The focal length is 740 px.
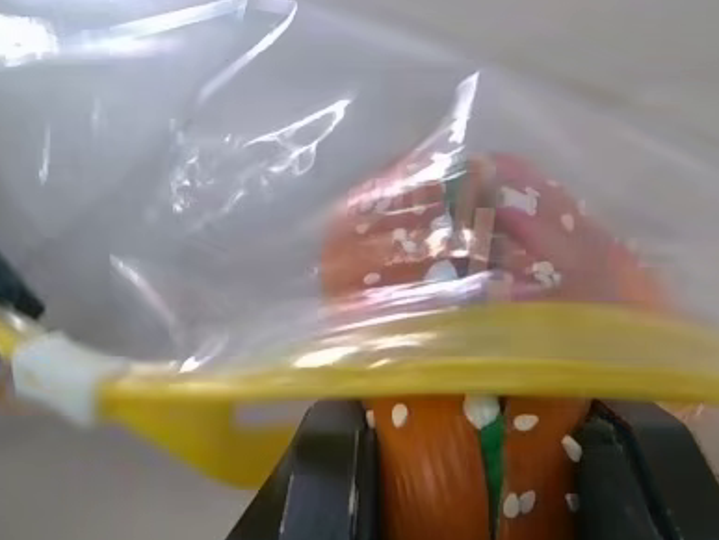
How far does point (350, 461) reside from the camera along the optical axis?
6.9cm

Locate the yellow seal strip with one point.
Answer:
(556, 368)

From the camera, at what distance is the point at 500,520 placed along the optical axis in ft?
0.222

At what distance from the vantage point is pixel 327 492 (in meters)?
0.065

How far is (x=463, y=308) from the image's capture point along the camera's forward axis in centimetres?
8.0

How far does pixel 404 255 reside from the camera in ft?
0.302

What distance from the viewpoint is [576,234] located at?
0.313 ft

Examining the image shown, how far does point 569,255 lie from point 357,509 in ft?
0.144

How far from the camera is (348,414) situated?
75 millimetres

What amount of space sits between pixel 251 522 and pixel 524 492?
2.6 centimetres

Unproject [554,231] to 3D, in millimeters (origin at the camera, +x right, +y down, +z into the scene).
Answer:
(25, -5, 93)

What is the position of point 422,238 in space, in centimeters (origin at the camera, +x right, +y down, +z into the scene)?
(0.8, -0.4, 9.3)

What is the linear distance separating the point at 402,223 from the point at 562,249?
0.021 meters

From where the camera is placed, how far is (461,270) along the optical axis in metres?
0.086
